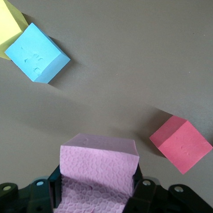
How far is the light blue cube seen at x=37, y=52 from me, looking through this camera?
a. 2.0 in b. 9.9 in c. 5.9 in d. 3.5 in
b. 9.9 in
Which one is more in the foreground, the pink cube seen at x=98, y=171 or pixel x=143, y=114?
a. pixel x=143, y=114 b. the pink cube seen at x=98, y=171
b. the pink cube seen at x=98, y=171
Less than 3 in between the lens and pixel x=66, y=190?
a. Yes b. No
b. No
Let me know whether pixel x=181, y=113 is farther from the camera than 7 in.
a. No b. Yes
b. Yes
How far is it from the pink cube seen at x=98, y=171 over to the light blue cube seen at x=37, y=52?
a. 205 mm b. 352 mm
a. 205 mm
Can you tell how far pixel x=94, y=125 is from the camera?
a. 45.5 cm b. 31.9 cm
b. 31.9 cm
